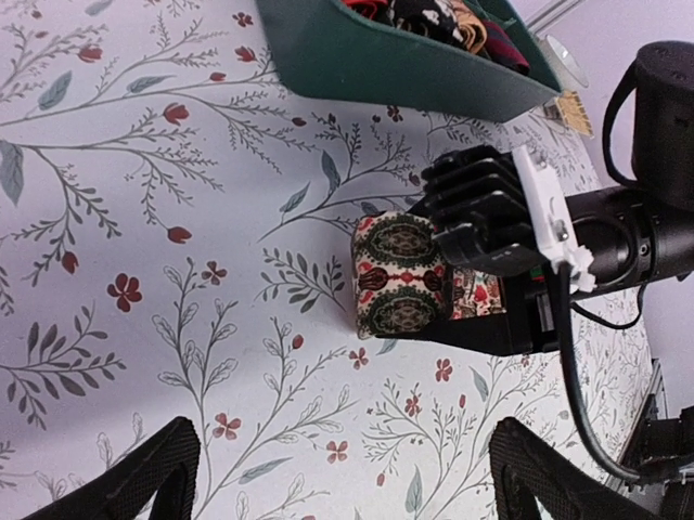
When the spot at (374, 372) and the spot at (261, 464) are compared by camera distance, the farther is the spot at (374, 372).
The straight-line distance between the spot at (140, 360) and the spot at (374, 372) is 0.128 m.
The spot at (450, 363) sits 0.240 m from the camera.
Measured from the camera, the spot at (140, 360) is 0.146 m away.
